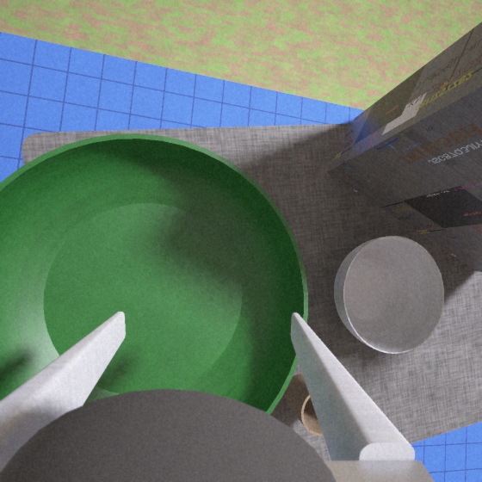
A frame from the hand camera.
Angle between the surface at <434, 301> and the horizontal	83°
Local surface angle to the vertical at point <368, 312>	90°
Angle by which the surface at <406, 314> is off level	58°
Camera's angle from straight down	14°
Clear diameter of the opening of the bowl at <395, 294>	8.8 centimeters
